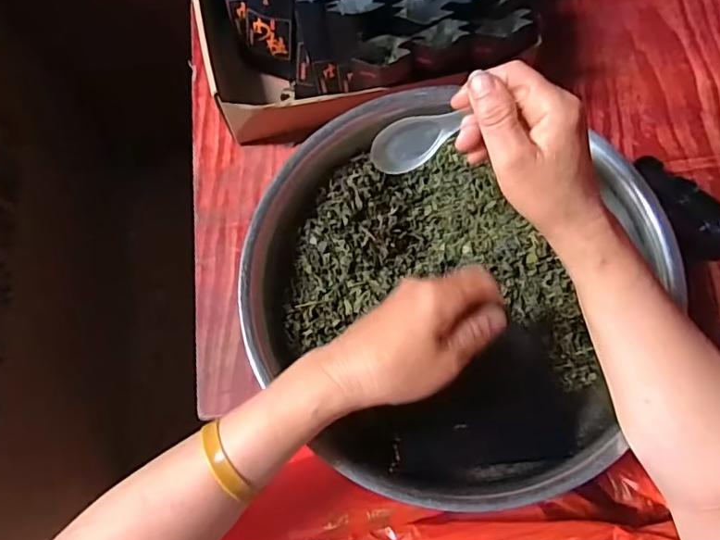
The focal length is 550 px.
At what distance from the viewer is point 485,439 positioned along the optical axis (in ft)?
1.461

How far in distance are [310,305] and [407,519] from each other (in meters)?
0.186

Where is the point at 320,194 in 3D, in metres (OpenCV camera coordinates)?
(-0.035, -0.067, 0.491)

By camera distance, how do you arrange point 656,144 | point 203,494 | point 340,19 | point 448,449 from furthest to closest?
1. point 656,144
2. point 340,19
3. point 448,449
4. point 203,494

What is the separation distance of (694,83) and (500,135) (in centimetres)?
38.6

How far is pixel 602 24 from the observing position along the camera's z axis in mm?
616

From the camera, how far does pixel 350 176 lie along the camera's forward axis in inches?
19.45

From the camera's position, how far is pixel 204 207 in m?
0.572

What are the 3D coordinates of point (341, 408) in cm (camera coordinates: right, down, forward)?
(-1.1, 8.2, 32.8)

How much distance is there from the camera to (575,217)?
13.40 inches

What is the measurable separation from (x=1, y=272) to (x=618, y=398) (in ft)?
2.367

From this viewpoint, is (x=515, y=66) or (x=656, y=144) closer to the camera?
(x=515, y=66)

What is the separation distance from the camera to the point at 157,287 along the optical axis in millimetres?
1067

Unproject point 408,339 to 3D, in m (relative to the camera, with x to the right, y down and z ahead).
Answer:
(0.029, 0.042, 0.333)

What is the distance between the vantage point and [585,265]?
352 mm

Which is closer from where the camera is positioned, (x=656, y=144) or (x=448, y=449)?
(x=448, y=449)

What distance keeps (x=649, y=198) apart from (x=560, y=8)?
305 mm

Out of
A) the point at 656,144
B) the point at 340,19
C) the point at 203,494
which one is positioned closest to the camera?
the point at 203,494

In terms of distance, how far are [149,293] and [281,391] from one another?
800mm

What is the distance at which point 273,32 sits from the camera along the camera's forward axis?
0.577m

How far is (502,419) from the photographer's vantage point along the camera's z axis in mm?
460

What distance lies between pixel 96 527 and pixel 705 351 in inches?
15.06

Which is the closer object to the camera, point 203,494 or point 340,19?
point 203,494
